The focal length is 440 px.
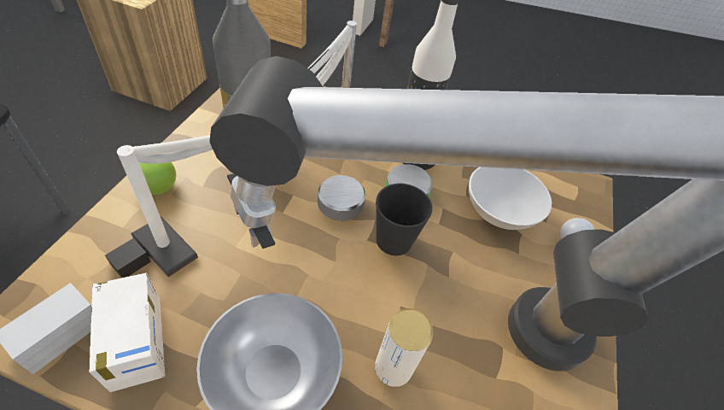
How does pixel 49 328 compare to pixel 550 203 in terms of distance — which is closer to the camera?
pixel 49 328

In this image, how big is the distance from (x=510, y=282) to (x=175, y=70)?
177.1cm

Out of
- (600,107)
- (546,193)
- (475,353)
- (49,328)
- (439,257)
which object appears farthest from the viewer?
(546,193)

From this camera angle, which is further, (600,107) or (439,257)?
(439,257)

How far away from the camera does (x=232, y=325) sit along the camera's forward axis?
23.36 inches

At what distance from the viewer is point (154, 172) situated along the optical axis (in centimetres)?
72.0

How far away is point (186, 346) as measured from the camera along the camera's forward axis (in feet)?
1.975

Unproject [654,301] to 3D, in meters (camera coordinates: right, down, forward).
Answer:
(1.082, 0.358, 1.615)

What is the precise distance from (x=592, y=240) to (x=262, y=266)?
0.475 meters

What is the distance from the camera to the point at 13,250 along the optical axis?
1.466m

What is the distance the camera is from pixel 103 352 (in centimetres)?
51.4

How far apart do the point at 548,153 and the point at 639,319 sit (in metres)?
0.276

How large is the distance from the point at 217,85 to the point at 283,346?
1.837 m

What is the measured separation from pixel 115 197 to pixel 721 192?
32.72 inches

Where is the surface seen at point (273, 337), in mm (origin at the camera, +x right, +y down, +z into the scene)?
(-125, 188, 617)

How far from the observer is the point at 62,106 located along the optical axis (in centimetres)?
194.4

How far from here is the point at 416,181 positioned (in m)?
0.806

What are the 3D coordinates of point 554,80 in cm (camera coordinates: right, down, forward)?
(111.6, -72.0, 253.1)

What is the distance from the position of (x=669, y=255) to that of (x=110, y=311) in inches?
25.40

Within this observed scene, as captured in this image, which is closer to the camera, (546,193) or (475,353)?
(475,353)

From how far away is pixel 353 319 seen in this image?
655 mm

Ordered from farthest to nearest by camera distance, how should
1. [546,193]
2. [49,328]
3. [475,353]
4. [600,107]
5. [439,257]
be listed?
[546,193] → [439,257] → [475,353] → [49,328] → [600,107]

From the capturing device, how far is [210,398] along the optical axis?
52.2cm
